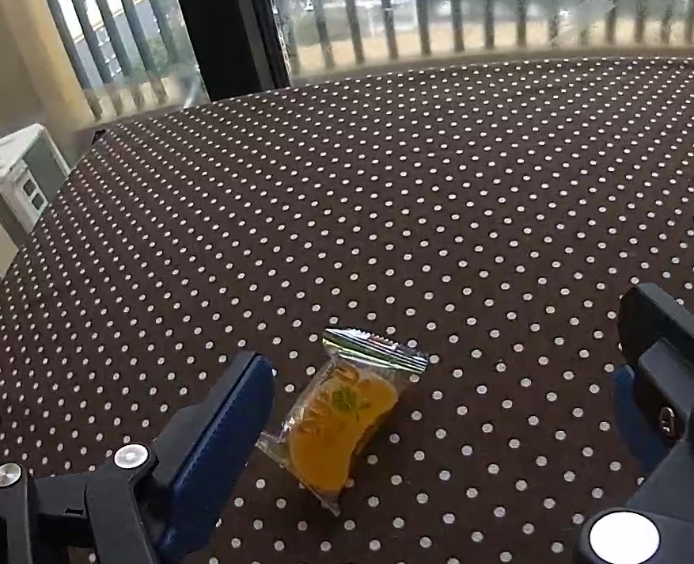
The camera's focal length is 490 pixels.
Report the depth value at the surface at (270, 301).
Looks like 219 millimetres.

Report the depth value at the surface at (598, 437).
Looks like 145 millimetres.

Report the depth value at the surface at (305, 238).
Looks like 241 millimetres.

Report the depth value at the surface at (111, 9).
Looks like 1591 millimetres.

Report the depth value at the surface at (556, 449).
Looks like 147 millimetres.

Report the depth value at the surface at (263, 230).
Looks like 252 millimetres.

